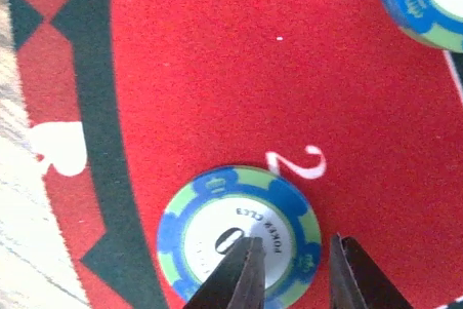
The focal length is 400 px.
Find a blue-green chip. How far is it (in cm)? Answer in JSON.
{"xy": [215, 234], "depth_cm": 9.6}
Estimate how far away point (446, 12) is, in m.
0.082
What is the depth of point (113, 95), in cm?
9.4
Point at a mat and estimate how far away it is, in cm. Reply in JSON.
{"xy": [271, 34], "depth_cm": 9.2}
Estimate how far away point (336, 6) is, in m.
0.091
